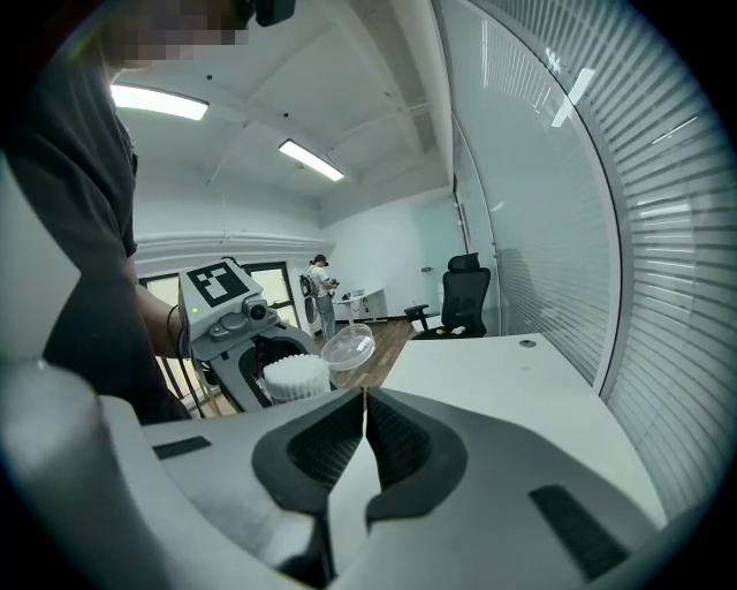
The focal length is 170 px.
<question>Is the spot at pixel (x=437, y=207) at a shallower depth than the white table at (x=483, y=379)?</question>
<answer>no</answer>
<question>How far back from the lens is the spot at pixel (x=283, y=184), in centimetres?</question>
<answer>288.2 centimetres</answer>
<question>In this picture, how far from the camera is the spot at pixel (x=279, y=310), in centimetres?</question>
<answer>323.9 centimetres</answer>
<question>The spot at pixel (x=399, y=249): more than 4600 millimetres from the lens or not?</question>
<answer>no</answer>
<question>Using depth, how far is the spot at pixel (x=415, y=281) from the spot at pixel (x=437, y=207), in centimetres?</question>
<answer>146.0 centimetres</answer>
